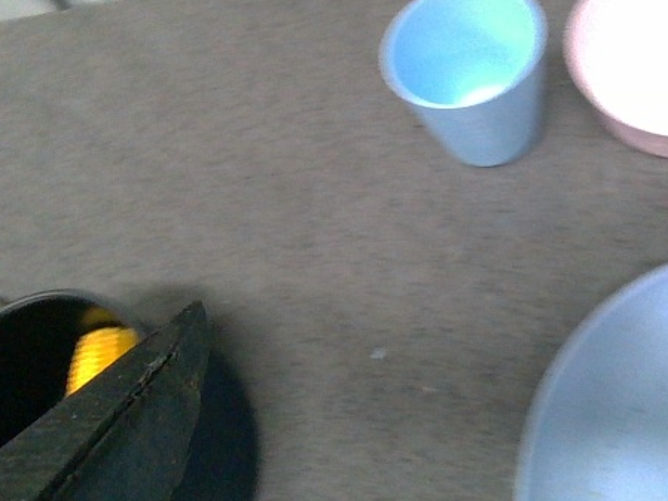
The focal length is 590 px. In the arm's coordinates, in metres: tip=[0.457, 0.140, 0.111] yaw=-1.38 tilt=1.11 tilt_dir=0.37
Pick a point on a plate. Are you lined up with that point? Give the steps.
Plate: at (625, 452)
Where the gripper would land if lowered vertically: (552, 457)
Error right in the image: about 0.031 m
Error up in the image: about 0.001 m
Image right, in the arm's axes = (cos(yaw), sin(yaw)) = (cos(-1.38), sin(-1.38)) = (0.190, -0.982)
Image up, in the arm's axes = (-sin(yaw), cos(yaw)) = (0.982, 0.190)
Move = error right * image right + error up * image up = 0.031 * (0.190, -0.982) + 0.001 * (0.982, 0.190) = (0.007, -0.030) m
Target = tip + move = (0.457, 0.140) + (0.007, -0.030) = (0.464, 0.110) m
Distance to move = sqrt(0.007^2 + (-0.030)^2) = 0.031 m
Lined up (within 0.02 m)? 0.031 >= 0.02, so no
